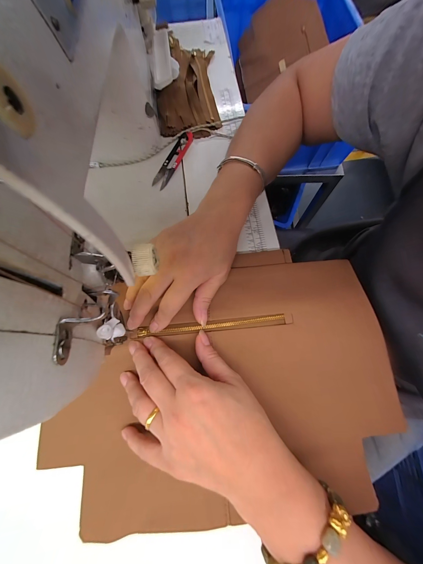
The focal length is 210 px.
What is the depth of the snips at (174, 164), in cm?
31.1
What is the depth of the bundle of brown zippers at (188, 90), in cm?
35.4
